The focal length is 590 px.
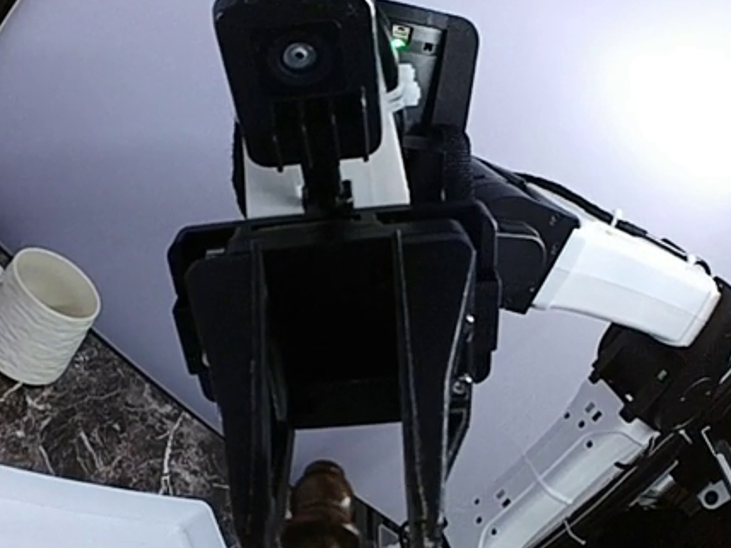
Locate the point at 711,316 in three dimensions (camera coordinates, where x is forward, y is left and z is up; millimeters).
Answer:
(371, -249, -31)

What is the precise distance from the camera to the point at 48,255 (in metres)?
0.480

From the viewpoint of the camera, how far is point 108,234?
64.1 cm

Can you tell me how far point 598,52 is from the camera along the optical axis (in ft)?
1.961

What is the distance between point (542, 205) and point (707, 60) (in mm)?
508

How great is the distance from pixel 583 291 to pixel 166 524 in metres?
0.379

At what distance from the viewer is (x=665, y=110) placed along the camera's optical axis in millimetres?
613

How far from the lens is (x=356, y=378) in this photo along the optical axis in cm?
18.3

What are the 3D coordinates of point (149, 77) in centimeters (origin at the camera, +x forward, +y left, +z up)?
(59.8, 23.8, 22.1)

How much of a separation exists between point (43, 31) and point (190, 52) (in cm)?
19.3

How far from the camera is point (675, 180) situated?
635 mm

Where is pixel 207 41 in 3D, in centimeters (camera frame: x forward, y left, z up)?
(59.0, 16.9, 25.5)

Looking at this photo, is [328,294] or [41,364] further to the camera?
[41,364]

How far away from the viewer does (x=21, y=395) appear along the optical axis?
43.8 cm

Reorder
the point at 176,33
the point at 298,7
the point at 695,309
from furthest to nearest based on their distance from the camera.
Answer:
1. the point at 176,33
2. the point at 695,309
3. the point at 298,7

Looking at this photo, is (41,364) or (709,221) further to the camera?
(709,221)

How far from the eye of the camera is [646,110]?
0.614 metres

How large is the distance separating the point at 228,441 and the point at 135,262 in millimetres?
581

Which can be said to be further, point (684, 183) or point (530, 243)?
point (684, 183)

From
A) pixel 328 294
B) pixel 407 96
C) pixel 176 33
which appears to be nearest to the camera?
pixel 328 294

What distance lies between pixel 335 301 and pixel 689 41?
2.115 feet

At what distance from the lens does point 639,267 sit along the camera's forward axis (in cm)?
32.8

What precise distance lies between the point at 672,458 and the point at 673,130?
1.384 feet
